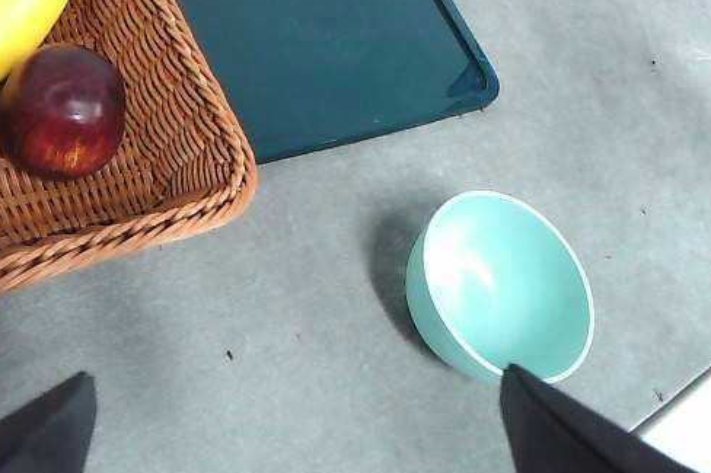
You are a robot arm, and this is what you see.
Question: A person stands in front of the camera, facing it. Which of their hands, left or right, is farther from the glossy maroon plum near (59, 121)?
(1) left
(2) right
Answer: 1

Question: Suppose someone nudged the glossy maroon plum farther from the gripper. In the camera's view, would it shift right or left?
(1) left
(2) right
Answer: 1

